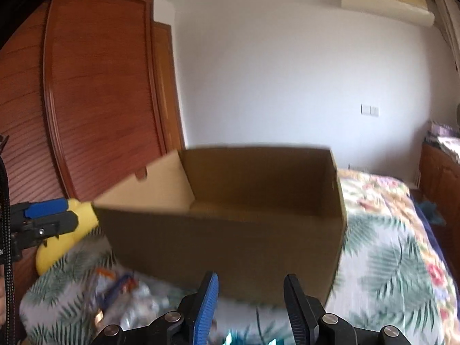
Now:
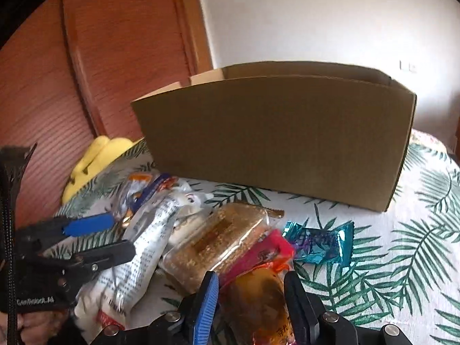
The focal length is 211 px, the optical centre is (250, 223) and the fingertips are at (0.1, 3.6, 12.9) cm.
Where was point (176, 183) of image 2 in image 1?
[137, 285]
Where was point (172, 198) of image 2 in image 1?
[134, 306]
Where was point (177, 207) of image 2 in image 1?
[138, 318]
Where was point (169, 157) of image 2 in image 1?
[128, 258]
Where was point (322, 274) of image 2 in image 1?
out of view
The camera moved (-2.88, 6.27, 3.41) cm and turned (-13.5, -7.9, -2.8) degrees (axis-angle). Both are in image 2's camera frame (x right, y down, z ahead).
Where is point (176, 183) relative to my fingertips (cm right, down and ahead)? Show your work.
In image 1: (137, 285)
Lens distortion: too large to triangulate
Depth by eye ≈ 23.5 cm
Right of the camera ≈ -8.7 cm
Down from the camera ≈ -4.7 cm
Offset = (right, down, depth) − fingertips = (-8.7, -4.7, 23.5) − (0.1, 3.6, 12.9) = (-8.8, -8.3, 10.6) cm
Between the fingers? no
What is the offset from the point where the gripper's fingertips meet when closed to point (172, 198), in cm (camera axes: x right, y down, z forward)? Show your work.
In image 1: (134, 306)
Lens distortion: too large to triangulate
Depth by eye ≈ 19.8 cm
Right of the camera ≈ -7.7 cm
Down from the camera ≈ -2.5 cm
Offset = (right, down, depth) − fingertips = (-7.7, -2.5, 19.8) − (0.1, 3.6, 12.9) = (-7.8, -6.1, 6.9) cm
Between the fingers? no
